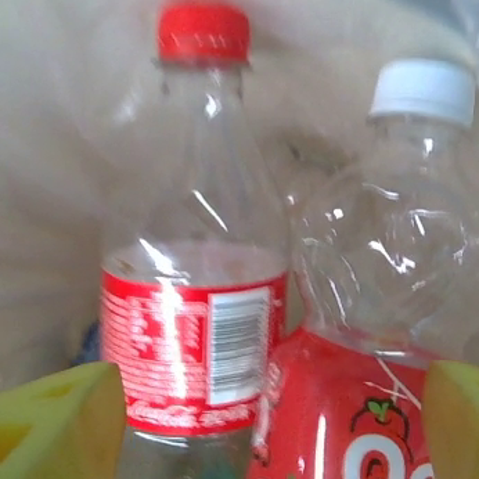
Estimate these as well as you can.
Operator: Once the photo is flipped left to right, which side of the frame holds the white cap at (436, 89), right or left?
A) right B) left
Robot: B
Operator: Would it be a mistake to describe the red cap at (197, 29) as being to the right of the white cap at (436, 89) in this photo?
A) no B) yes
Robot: B
